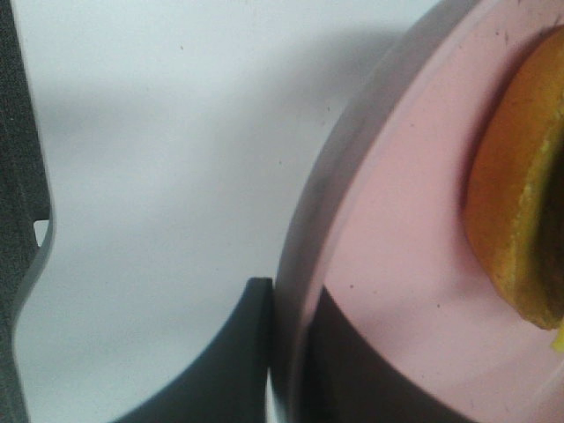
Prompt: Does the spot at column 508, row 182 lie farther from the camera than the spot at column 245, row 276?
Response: No

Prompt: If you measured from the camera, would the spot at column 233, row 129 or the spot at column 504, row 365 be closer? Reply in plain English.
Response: the spot at column 504, row 365

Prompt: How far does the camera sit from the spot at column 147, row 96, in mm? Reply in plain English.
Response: It's about 180 millimeters away.

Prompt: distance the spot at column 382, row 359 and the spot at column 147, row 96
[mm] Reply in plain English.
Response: Looks like 144 millimeters.

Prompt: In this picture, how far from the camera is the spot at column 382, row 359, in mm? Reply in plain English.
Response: The spot at column 382, row 359 sits about 76 millimeters away.

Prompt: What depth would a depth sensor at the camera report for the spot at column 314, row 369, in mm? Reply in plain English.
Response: Maybe 79 millimeters.

